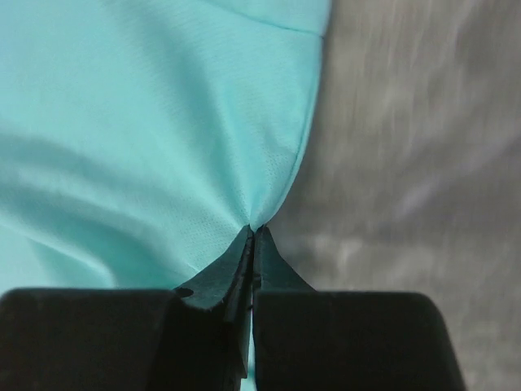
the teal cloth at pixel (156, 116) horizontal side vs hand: left
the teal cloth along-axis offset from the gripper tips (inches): 1.5
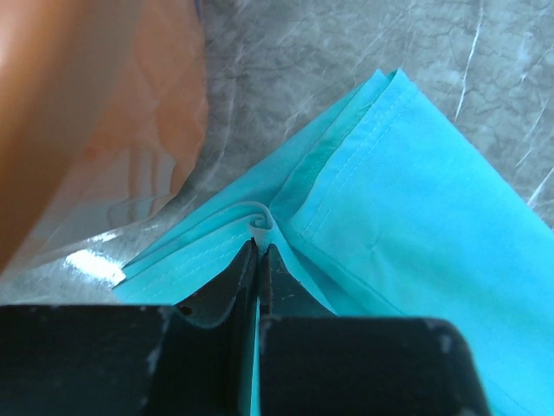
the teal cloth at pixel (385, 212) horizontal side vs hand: right
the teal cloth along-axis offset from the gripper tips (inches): 1.6
